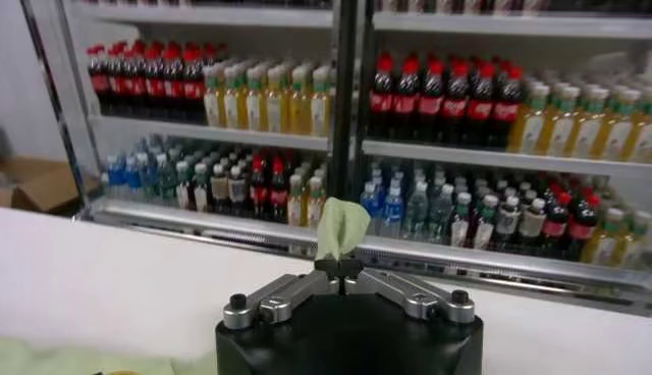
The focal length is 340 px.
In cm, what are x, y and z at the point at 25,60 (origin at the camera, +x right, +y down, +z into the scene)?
(-173.2, -74.5, 191.3)

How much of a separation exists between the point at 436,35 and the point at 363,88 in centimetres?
39.4

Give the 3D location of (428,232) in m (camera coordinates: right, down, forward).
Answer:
(0.323, 0.135, 1.107)

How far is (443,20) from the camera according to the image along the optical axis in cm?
89.5

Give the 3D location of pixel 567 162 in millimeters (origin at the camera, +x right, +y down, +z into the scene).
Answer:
(666, -81, 937)

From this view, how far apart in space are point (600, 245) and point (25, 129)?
3001mm

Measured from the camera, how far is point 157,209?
1271mm

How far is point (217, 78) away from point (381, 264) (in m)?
0.81

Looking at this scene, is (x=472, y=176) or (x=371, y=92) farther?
(x=472, y=176)

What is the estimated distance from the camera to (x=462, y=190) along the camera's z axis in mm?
1101

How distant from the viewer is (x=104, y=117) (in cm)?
119.7

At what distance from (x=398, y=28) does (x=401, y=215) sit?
56.1cm

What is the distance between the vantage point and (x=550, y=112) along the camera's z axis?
0.94 meters

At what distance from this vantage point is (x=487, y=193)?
1086mm

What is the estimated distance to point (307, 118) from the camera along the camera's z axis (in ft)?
3.56

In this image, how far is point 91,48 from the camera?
1.15 meters

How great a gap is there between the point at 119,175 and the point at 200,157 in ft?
1.02

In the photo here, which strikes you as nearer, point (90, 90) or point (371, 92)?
point (371, 92)

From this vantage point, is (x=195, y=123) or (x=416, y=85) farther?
(x=195, y=123)

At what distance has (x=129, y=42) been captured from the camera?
4.792ft

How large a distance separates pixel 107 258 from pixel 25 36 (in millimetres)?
2264
